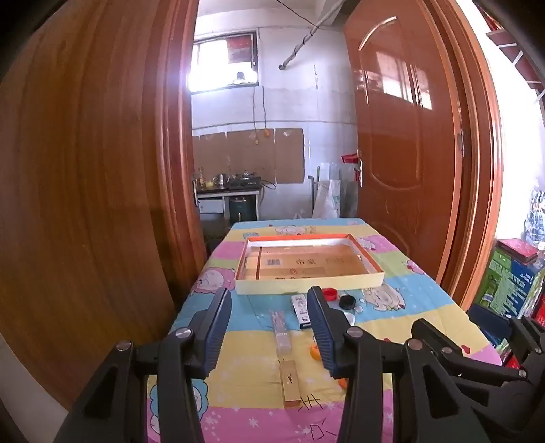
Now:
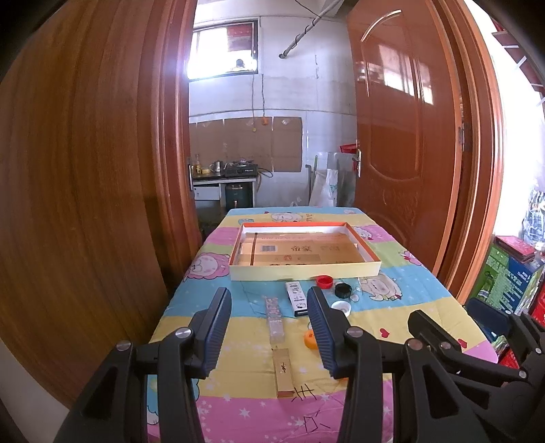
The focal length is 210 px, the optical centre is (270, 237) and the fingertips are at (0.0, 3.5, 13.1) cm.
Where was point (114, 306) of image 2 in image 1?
[124, 319]
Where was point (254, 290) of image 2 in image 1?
[261, 304]
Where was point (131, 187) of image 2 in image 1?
[139, 205]
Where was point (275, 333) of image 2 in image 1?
[282, 346]
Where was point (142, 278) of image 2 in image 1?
[150, 293]
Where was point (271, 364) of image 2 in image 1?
[278, 376]
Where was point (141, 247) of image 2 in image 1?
[149, 263]
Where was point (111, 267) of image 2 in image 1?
[120, 282]
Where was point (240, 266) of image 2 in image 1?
[246, 281]
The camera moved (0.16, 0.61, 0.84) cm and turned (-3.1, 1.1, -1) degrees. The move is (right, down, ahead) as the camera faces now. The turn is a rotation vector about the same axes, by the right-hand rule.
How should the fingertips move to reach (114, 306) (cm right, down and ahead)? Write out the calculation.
Match in image 1: (124, 319)
Lens distortion: too large to triangulate
Depth ≈ 20.7 cm
Right of the camera ≈ -20.4 cm
Down from the camera ≈ 8.9 cm
Offset = (right, down, depth) - fingertips = (-20.4, 8.9, 20.7) - (0.0, 3.5, 13.1) = (-20.4, 5.4, 7.6) cm
Between the fingers? no
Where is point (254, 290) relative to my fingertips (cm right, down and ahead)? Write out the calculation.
Match in image 1: (261, 304)
Lens distortion: small
Corrected for the turn = (261, 304) rotated by (3.1, -1.1, 1) degrees = (256, 292)
Disparity in x = 256 - 254 = 2 px, too small to triangulate
Depth ≈ 35.8 cm
Right of the camera ≈ -2.8 cm
Down from the camera ≈ 9.3 cm
Offset = (right, down, depth) - fingertips = (-2.8, 9.3, 35.8) - (0.0, 3.5, 13.1) = (-2.8, 5.8, 22.7) cm
Between the fingers? no
